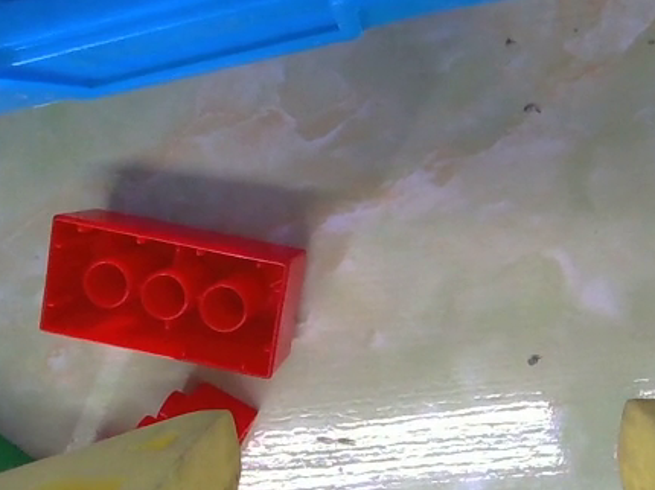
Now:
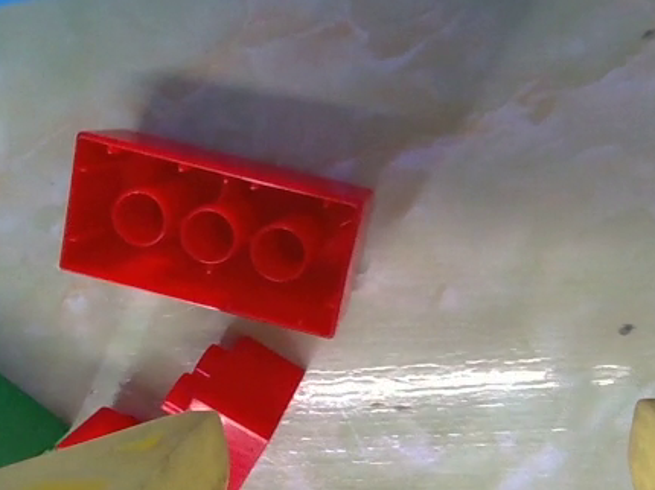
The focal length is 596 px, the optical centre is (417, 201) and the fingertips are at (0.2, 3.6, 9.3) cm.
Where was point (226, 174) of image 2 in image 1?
[176, 243]
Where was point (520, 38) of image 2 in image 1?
[421, 117]
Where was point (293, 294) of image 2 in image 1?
[236, 342]
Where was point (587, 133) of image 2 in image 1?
[484, 192]
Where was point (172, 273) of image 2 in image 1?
[135, 329]
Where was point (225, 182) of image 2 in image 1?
[177, 250]
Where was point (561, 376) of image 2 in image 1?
[481, 404]
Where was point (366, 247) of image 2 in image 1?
[303, 299]
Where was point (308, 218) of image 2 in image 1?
[247, 277]
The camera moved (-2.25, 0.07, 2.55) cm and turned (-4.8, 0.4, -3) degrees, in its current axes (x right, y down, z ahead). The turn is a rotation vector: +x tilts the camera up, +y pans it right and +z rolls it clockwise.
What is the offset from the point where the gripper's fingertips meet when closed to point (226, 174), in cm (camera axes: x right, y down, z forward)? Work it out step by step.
Same point in image 1: (176, 243)
Lens distortion: small
With the camera's turn undone = (176, 243) rotated by (4.8, -0.4, 3) degrees = (171, 180)
Parallax in x = 171 − 226 = -55 px
Pixels from centre = 171 − 417 = -246 px
Depth = (focal length × move right − pixels from centre × move ahead) / parallax = (596 × (-2.25) − (-246) × 2.55) / (-55) = (-1341 − (-627.3)) / (-55) = -713.7 / (-55) = 13.0 cm
Right of the camera = (x − centre x) × depth / focal length = (226 − 417) × 13.0 / 596 = -4.2 cm
Down from the camera = (y − centre y) × depth / focal length = (174 − 201) × 13.0 / 596 = -0.6 cm
From the fingertips = (right, down, depth) − fingertips = (-4.2, -0.6, 13.0) − (0.2, 3.6, 9.3) = (-4.4, -4.2, 3.7) cm
Between the fingers? no
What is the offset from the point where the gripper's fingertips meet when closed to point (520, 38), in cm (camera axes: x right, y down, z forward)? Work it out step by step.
Same point in image 1: (421, 117)
Lens distortion: small
With the camera's turn undone = (421, 117) rotated by (4.8, -0.4, 3) degrees = (423, 66)
Parallax in x = 423 − 520 = -97 px
Pixels from centre = 423 − 417 = 6 px
Depth = (focal length × move right − pixels from centre × move ahead) / parallax = (596 × (-2.25) − 6 × 2.55) / (-97) = (-1341 − 15.3) / (-97) = -1356.3 / (-97) = 14.0 cm
Right of the camera = (x − centre x) × depth / focal length = (520 − 417) × 14.0 / 596 = 2.4 cm
Down from the camera = (y − centre y) × depth / focal length = (38 − 201) × 14.0 / 596 = -3.8 cm
From the fingertips = (right, down, depth) − fingertips = (2.4, -3.8, 14.0) − (0.2, 3.6, 9.3) = (2.2, -7.4, 4.7) cm
Between the fingers? no
